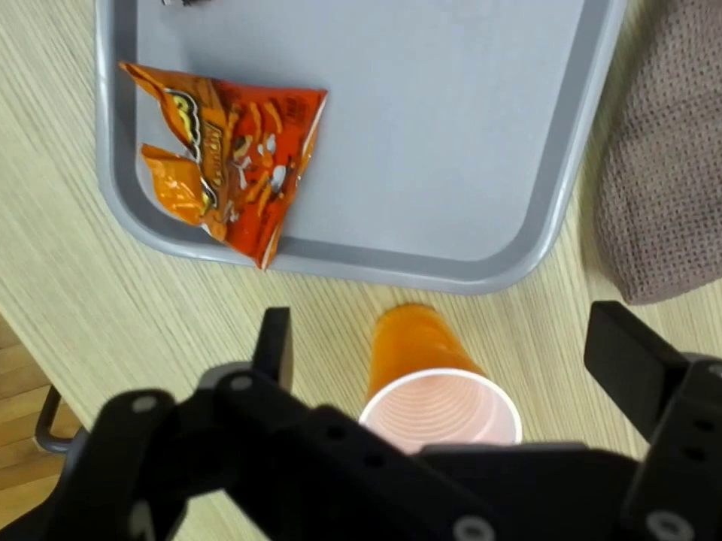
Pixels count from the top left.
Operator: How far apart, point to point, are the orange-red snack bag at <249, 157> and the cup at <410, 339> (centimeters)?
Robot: 14.7 cm.
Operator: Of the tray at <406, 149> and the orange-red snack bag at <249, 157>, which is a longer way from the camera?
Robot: The tray.
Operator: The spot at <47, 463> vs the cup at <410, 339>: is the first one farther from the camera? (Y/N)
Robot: Y.
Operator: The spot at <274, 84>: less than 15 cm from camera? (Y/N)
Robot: N.
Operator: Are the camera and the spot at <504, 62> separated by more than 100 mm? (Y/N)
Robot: Y.
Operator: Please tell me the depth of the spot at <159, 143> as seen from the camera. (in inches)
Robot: 13.9 in.
